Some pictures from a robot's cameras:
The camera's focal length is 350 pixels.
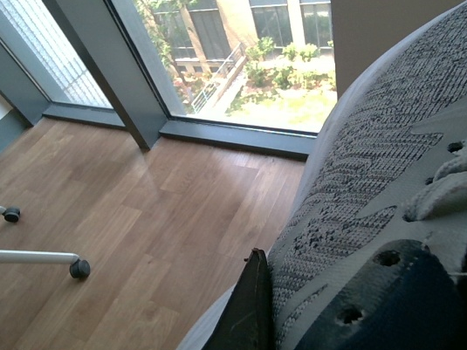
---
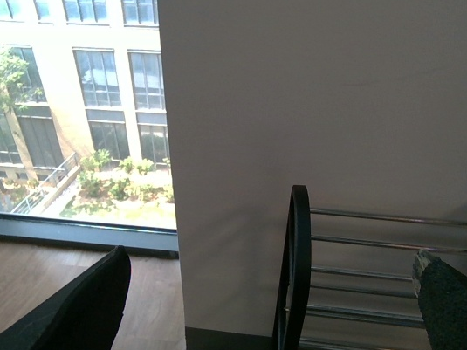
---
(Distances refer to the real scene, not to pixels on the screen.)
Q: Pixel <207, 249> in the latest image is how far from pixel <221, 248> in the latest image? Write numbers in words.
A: three centimetres
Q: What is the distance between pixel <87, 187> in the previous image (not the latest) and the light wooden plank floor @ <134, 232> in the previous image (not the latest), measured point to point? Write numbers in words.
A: thirty-seven centimetres
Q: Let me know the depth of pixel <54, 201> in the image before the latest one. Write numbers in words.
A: one hundred thirty-seven centimetres
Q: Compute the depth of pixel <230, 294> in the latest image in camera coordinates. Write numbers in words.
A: sixty-eight centimetres
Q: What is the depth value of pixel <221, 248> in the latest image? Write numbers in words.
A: sixty-one centimetres
